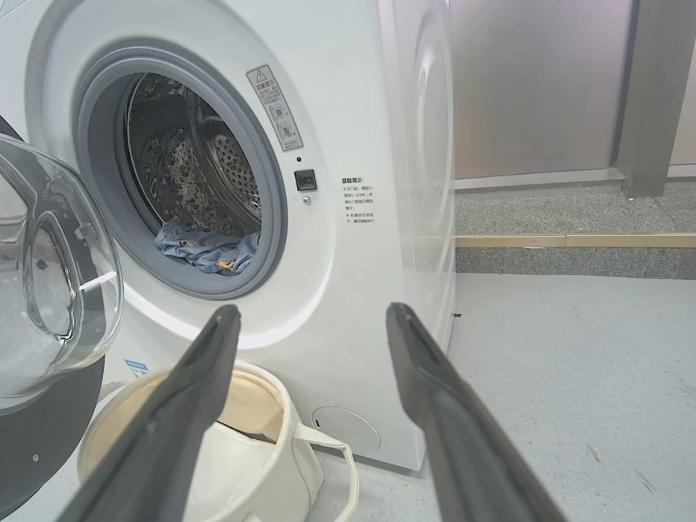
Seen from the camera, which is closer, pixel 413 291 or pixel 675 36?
pixel 413 291

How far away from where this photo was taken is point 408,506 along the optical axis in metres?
0.532

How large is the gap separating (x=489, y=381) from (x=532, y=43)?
0.885 m

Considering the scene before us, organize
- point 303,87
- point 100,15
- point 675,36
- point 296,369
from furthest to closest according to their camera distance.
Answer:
point 675,36
point 296,369
point 100,15
point 303,87

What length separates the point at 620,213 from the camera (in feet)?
3.277

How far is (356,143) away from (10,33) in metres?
0.465

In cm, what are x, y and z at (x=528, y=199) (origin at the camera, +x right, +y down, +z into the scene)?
(53.1, -18.4, 113.3)

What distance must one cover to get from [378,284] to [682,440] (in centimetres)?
55.9

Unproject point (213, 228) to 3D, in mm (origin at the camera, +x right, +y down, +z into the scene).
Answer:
(-232, -55, 614)

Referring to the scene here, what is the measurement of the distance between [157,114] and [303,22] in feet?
1.186

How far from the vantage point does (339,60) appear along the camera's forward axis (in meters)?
0.303

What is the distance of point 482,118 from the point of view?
112.4 cm

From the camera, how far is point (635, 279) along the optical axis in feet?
3.060

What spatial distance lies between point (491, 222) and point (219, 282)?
0.786 m

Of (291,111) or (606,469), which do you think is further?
(606,469)

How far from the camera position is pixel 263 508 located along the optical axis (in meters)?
0.382

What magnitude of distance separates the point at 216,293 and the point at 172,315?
0.120 meters

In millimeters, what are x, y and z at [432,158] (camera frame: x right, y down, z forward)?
(110, -136, 498)

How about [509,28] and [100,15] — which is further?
[509,28]

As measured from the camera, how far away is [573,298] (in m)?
0.903

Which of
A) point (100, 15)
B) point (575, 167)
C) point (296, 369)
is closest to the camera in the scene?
point (100, 15)

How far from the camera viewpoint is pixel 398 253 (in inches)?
14.69

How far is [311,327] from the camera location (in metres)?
0.461
